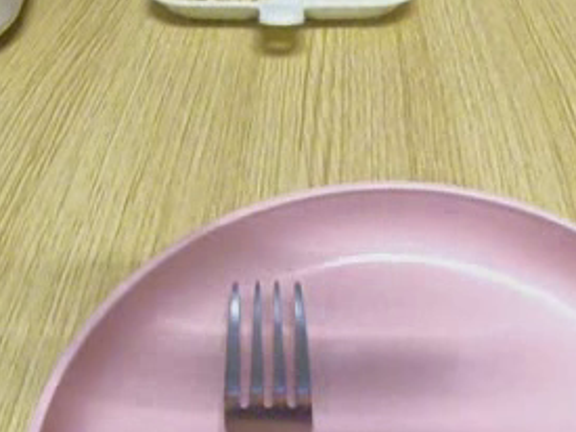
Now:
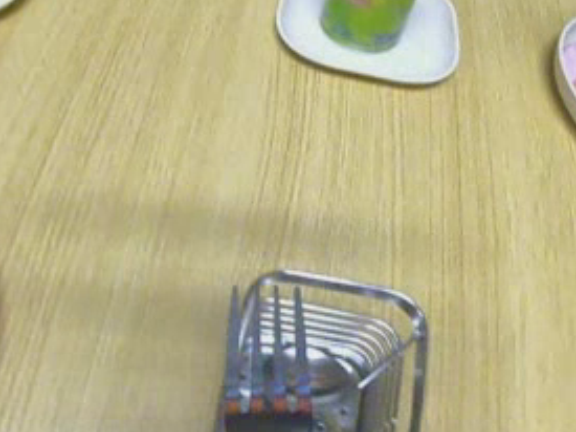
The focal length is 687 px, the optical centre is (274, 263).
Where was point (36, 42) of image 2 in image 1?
[468, 47]
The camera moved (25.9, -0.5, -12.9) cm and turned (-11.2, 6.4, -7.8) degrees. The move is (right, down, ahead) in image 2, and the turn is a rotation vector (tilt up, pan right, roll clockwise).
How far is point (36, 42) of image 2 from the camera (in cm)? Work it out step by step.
Match in image 1: (468, 47)
Lens distortion: too large to triangulate
Depth ≈ 44.9 cm
